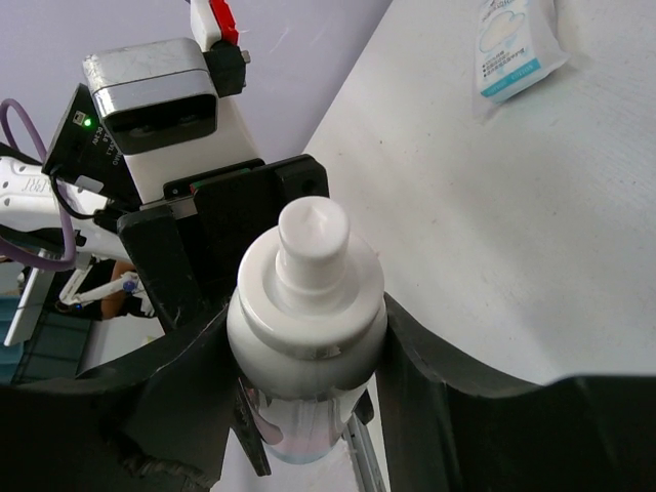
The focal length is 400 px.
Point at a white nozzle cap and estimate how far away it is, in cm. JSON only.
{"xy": [313, 241], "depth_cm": 8.8}
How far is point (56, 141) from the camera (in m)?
0.207
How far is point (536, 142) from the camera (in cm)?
36.8
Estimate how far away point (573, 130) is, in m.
0.341
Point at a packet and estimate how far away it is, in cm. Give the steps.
Position in the image: (513, 46)
Edge pixels: (475, 58), (568, 58)
Apparent size = 568 - 475 = 93 px
True size ≈ 9.0 cm
Distance from the camera = focal length · true size / apparent size = 400 · 9.0 / 93 = 38.7 cm
